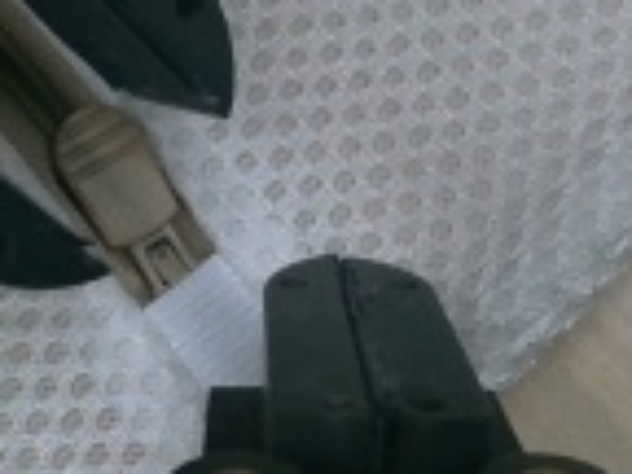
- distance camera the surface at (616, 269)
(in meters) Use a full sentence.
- The camera's distance to the surface at (616, 269) comes out to 0.113 metres.
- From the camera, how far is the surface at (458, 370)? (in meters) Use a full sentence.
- The camera sees the surface at (458, 370) at a depth of 0.075 metres.
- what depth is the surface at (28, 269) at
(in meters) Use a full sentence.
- Along the camera's viewing axis, the surface at (28, 269) is 0.100 metres out.
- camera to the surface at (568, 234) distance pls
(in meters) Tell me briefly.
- The scene depth at the surface at (568, 234) is 0.110 metres.
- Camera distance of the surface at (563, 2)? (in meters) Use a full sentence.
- In this image, the depth of the surface at (563, 2) is roughly 0.116 metres.
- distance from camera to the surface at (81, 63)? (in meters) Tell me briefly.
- The depth of the surface at (81, 63) is 0.119 metres.
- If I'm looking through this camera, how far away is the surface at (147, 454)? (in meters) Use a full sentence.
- The distance between the lens and the surface at (147, 454) is 0.100 metres.
